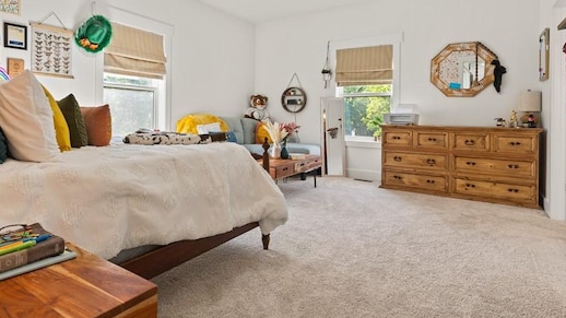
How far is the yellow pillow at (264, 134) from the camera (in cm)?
578.9
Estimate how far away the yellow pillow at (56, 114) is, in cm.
214.1
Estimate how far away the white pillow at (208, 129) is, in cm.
492.2
